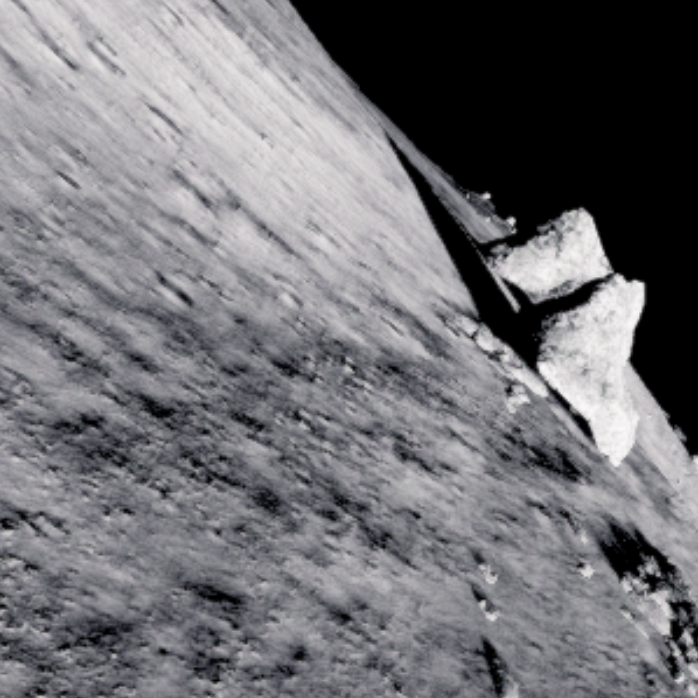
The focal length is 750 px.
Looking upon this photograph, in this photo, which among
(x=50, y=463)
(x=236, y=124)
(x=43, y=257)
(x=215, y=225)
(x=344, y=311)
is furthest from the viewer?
(x=236, y=124)

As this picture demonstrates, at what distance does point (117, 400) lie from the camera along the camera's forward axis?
1139 cm

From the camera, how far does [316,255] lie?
70.5ft

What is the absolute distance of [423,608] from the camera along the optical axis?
13.2 m

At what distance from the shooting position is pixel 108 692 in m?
7.92

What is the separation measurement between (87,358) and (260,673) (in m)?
5.15

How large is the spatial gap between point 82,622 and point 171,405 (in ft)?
14.5

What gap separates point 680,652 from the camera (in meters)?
19.6

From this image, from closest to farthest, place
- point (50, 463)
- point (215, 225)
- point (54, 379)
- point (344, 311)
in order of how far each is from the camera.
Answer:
1. point (50, 463)
2. point (54, 379)
3. point (215, 225)
4. point (344, 311)

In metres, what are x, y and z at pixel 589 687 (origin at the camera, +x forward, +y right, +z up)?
(15.07, 5.00, -6.94)

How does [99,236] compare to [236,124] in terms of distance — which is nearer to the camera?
[99,236]

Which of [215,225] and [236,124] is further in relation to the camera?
[236,124]

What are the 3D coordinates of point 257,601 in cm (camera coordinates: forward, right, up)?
(1045, -116, -339)

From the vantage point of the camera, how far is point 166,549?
32.7 feet

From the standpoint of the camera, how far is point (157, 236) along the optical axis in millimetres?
15753

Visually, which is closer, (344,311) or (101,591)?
(101,591)

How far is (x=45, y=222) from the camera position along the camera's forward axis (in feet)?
43.5

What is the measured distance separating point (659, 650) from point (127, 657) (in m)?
15.4

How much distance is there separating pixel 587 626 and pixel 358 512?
7118 mm

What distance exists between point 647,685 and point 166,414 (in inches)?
508

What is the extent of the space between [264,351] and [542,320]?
16458 mm

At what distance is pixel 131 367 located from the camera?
40.1 feet

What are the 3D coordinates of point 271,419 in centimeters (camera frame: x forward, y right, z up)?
(1413, -134, -127)
